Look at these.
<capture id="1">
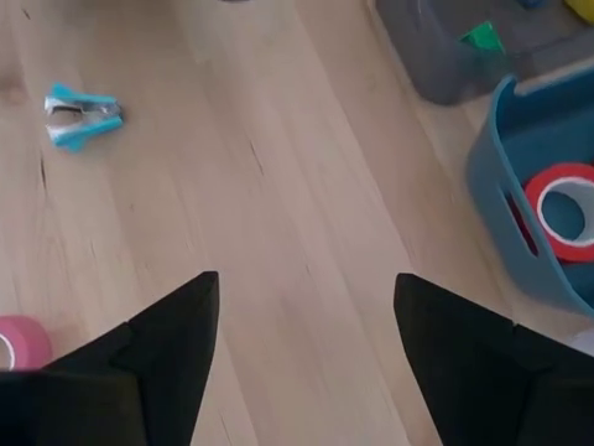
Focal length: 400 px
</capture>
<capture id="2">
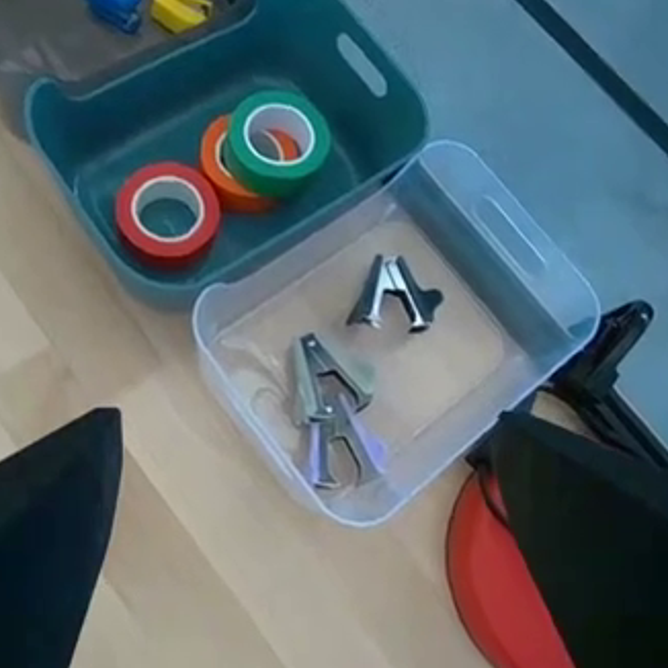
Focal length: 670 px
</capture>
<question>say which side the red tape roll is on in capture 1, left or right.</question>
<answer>right</answer>
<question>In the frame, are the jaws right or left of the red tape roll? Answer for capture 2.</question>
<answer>right</answer>
